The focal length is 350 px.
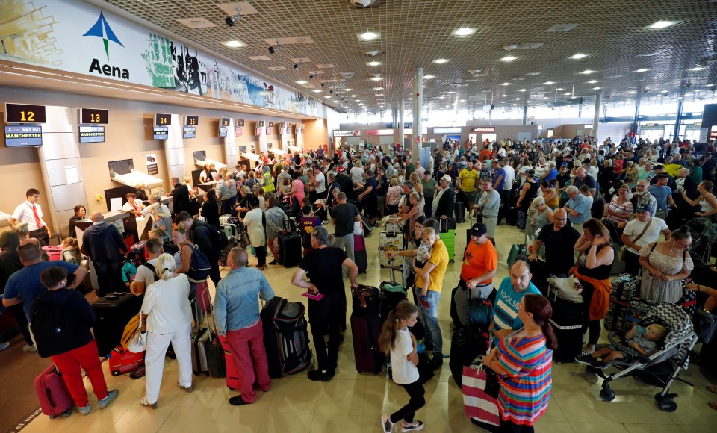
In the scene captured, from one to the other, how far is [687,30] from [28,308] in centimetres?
1213

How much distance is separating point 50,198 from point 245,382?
263 inches

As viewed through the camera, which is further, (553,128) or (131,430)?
(553,128)

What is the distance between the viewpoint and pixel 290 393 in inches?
138

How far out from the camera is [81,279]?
12.4 feet

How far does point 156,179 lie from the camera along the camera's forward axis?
30.5 ft

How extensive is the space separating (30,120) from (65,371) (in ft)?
18.1

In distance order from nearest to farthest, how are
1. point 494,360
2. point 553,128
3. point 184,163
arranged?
point 494,360 < point 184,163 < point 553,128

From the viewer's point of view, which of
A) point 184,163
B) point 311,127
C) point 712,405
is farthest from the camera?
point 311,127

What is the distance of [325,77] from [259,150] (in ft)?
24.5

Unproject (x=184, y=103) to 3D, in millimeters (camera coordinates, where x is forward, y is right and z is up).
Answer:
(10695, -5265, 3416)

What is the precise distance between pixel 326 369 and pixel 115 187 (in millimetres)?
8196

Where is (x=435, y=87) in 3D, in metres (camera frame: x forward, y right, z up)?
(17.03, 3.72, 6.19)

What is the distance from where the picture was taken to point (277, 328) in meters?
3.55

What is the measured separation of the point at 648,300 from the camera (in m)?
3.77

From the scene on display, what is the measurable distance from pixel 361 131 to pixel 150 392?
26952 millimetres

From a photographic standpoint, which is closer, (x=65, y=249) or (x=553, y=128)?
(x=65, y=249)

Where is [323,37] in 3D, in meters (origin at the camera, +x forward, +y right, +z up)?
(7.17, -0.72, 3.62)

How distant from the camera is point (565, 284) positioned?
356 centimetres

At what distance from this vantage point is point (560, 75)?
1412 centimetres

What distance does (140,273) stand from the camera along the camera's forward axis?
3.71m

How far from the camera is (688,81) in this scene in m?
16.1
